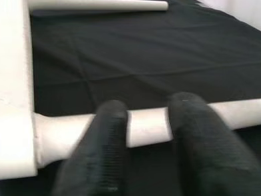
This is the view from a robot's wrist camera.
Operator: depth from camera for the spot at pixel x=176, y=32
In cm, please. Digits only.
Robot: 62.3
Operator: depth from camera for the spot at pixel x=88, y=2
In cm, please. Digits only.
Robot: 66.9
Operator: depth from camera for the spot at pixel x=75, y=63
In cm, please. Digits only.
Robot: 44.0
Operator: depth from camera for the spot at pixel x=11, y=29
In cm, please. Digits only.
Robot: 17.1
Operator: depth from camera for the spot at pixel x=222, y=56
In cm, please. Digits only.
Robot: 52.0
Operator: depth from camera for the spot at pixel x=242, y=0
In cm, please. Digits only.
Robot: 74.5
